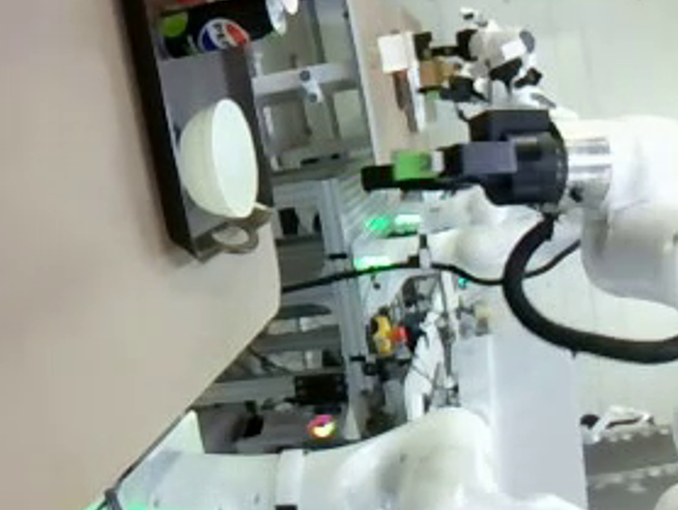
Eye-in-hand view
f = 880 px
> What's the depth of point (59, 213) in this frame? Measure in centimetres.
65 cm
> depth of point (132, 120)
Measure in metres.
0.81 m
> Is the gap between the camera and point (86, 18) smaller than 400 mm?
no
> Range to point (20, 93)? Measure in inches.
24 in
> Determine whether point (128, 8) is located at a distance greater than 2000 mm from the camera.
no
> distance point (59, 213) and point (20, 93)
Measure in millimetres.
97 mm
